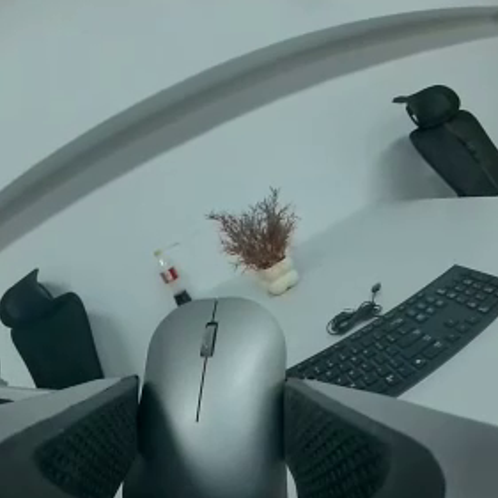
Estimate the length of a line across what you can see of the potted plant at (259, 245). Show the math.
True size ~ 17.8 cm
Edge pixels: (232, 259), (293, 230)
Size in the image = sqrt((293 - 232)**2 + (259 - 230)**2) = 68 px
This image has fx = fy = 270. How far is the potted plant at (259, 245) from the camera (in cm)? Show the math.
Distance = focal length * true size / size in the image = 270 * 17.8 / 68 = 70.7 cm
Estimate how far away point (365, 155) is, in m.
1.016
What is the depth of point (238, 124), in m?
0.988
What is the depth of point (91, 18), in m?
0.757
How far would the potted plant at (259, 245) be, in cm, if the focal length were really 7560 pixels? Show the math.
Distance = focal length * true size / size in the image = 7560 * 17.8 / 68 = 1978.9 cm
